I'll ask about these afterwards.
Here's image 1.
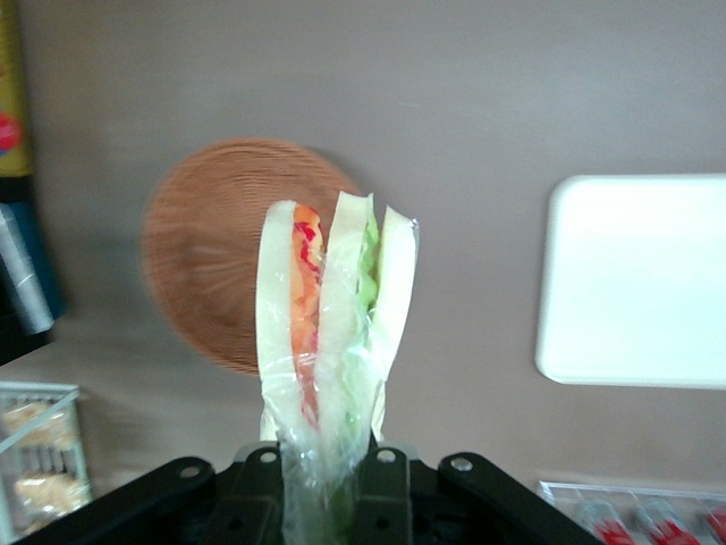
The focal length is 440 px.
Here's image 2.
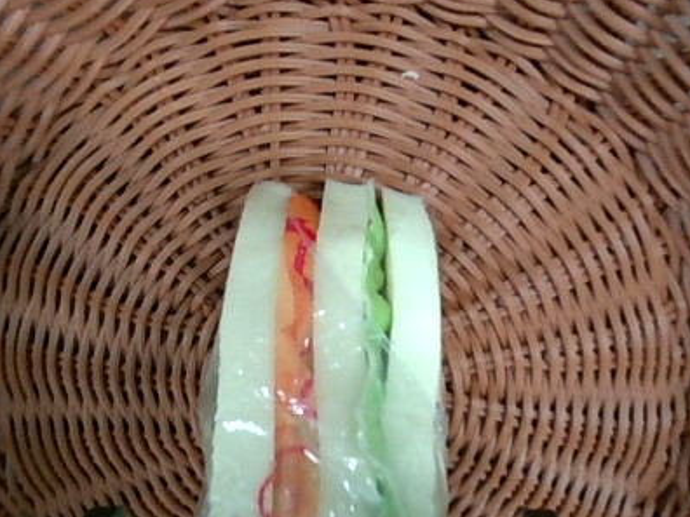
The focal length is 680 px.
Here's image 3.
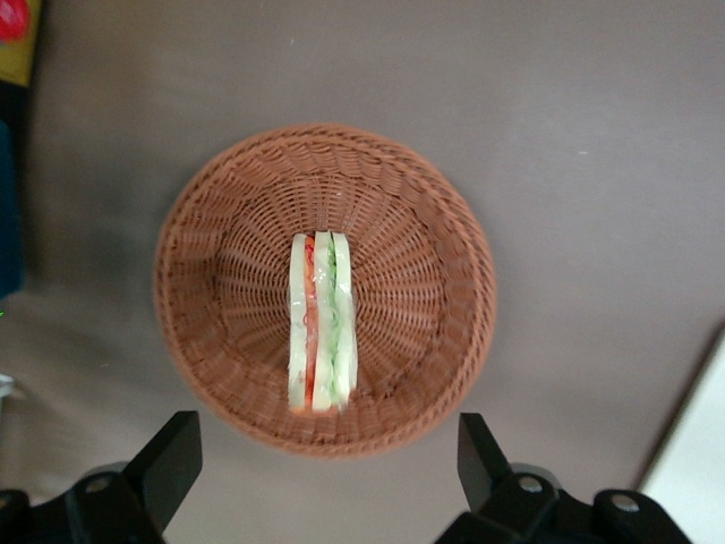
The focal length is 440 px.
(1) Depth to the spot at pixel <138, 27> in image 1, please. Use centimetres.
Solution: 51.5
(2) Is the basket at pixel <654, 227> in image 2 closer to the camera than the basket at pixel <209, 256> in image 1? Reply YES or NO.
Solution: YES
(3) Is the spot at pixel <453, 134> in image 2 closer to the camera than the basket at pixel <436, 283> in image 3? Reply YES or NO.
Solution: YES
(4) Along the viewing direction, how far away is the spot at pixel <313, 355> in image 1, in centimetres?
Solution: 12.9
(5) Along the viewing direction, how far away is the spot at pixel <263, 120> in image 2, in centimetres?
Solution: 19.4
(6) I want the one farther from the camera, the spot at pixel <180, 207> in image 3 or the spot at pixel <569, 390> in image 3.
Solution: spot at pixel <569, 390> in image 3
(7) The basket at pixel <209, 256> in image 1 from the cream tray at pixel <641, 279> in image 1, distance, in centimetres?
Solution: 54.7
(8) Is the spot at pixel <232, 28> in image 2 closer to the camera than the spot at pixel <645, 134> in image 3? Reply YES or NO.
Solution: YES
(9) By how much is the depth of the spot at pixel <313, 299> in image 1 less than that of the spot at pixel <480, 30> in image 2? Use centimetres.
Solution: 5.2
